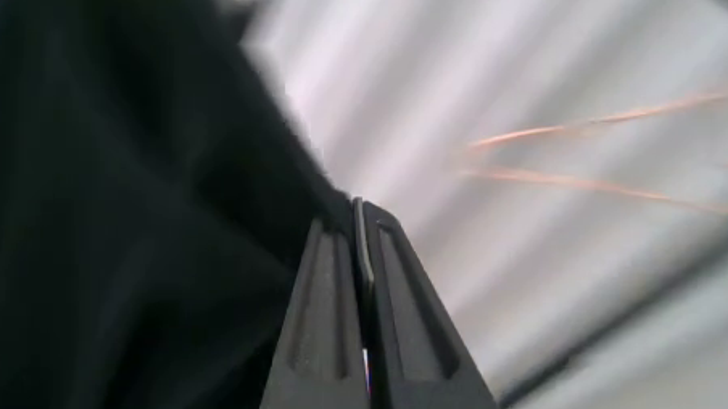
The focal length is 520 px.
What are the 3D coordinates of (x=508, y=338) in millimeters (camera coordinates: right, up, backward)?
(385, -366, -1438)

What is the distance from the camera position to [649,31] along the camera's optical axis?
117.4 cm

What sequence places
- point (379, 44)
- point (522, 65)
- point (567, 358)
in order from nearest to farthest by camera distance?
point (567, 358), point (522, 65), point (379, 44)

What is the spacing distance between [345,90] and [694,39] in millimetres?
920

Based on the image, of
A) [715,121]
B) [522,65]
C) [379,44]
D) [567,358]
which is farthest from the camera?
[379,44]

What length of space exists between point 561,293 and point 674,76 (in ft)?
1.777

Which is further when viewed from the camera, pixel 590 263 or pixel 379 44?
pixel 379 44

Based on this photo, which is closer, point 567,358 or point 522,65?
point 567,358

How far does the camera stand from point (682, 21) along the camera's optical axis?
1137 millimetres

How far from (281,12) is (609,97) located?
1.071 meters

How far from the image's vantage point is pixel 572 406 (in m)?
1.346

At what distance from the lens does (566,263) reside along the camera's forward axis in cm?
134.6

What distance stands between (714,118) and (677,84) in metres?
0.098

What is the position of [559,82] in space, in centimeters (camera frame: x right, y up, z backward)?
(45.7, 28.6, -129.8)

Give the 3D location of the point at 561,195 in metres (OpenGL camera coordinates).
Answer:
(0.475, 0.020, -1.327)

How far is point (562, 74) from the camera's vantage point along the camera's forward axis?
1.290 meters

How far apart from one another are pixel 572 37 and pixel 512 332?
748 mm

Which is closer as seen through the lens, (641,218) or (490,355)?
(641,218)

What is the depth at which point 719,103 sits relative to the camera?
111.3cm

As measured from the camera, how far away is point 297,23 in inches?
69.78

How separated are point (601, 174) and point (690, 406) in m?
0.553

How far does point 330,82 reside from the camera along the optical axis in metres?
1.728

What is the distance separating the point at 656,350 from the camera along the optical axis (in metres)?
1.202
